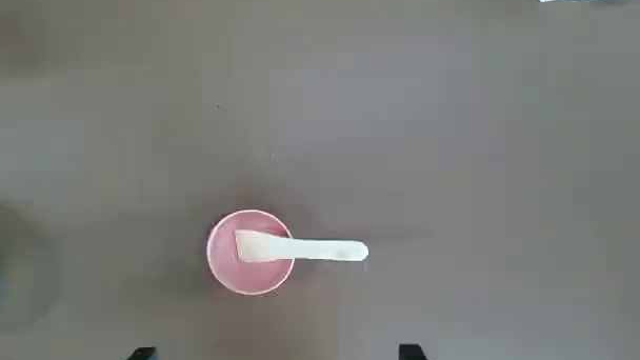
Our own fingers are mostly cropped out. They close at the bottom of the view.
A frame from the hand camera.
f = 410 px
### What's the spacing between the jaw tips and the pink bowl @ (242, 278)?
Roughly 43.5 centimetres

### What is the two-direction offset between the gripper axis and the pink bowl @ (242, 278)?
Left 8.1 centimetres, then down 9.7 centimetres

